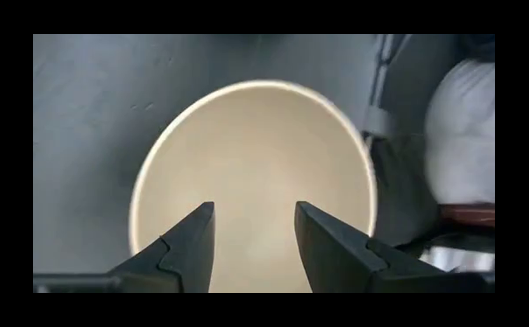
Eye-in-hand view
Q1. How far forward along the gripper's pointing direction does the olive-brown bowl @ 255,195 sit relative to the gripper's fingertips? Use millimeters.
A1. 112

